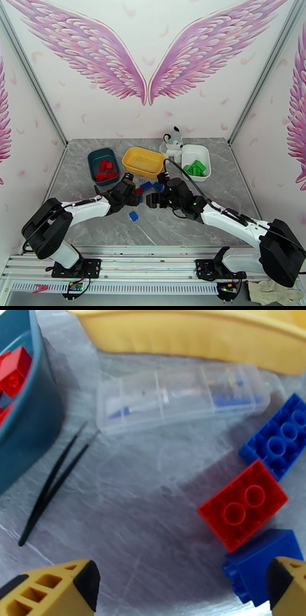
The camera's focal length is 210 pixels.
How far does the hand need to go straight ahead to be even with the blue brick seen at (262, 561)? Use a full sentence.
Moving straight along its axis, the tool tip reaches the level of the blue brick seen at (262, 561) after 0.7 centimeters.
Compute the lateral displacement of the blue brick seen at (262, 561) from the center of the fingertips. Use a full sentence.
The side offset from the fingertips to the blue brick seen at (262, 561) works out to 4.0 centimeters right.
